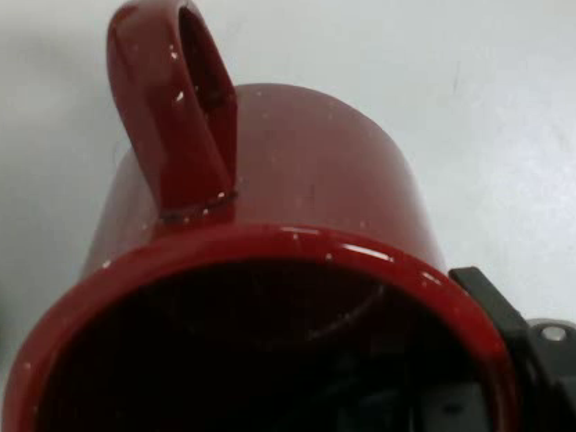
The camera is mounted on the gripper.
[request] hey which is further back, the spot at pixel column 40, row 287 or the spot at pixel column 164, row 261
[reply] The more distant is the spot at pixel column 40, row 287.
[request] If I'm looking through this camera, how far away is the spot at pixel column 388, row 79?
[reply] Estimated at 29.4 centimeters.
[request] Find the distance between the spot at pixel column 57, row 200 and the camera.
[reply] The depth is 29.6 centimeters.
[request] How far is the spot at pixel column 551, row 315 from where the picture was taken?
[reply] Its depth is about 30.6 centimeters.
